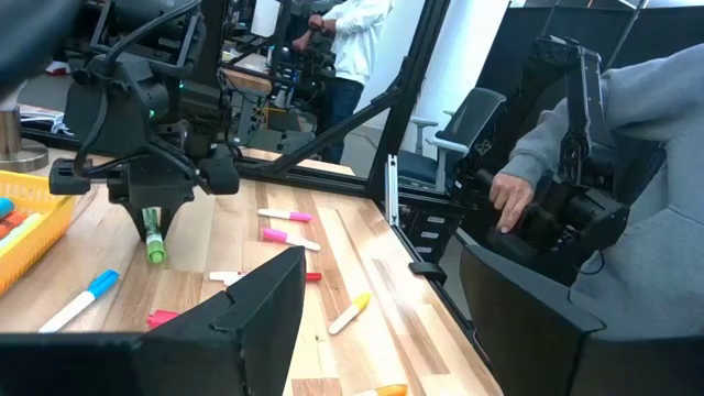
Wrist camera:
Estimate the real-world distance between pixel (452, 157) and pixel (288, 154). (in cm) Just about 157.4 cm.
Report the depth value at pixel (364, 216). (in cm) I'd say 69.3 cm.
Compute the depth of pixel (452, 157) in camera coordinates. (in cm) I'd estimate 210.2 cm.
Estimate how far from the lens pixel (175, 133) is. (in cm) It's about 37.4 cm away.
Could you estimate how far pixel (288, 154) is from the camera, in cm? About 70.8 cm.
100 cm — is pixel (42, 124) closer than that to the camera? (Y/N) Y
